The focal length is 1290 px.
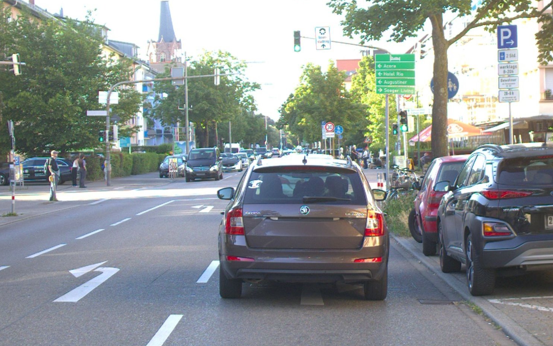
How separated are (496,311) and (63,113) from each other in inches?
2420

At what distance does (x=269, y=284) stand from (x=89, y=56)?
62.6m

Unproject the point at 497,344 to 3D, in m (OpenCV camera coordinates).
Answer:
(1.77, 1.37, 10.30)

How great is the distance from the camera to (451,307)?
42.1ft

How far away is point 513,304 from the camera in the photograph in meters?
12.7

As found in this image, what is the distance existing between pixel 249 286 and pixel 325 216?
1.29 m

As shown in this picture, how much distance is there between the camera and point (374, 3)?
2770 centimetres

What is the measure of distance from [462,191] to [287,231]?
13.7 ft

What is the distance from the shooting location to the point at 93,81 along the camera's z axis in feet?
240

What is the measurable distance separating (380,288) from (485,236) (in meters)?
1.23

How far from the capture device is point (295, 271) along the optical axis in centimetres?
1196

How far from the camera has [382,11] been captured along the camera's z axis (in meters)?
26.0

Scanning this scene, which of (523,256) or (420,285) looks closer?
(523,256)

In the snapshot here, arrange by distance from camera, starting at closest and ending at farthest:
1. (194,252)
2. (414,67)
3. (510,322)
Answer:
(510,322) → (194,252) → (414,67)

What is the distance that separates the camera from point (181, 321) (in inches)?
454

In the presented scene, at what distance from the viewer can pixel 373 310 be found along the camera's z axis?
1254 centimetres

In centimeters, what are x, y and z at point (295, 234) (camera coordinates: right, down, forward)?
(18, 58, 1207)

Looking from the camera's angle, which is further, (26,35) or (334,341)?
(26,35)

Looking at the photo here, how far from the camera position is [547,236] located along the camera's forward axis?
12.9 m

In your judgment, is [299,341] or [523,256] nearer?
[299,341]

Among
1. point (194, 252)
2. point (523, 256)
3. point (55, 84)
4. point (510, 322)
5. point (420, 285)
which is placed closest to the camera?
point (510, 322)

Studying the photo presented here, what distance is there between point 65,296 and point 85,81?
61.5m

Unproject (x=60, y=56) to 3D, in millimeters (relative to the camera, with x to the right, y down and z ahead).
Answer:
(-12655, -6781, 75642)
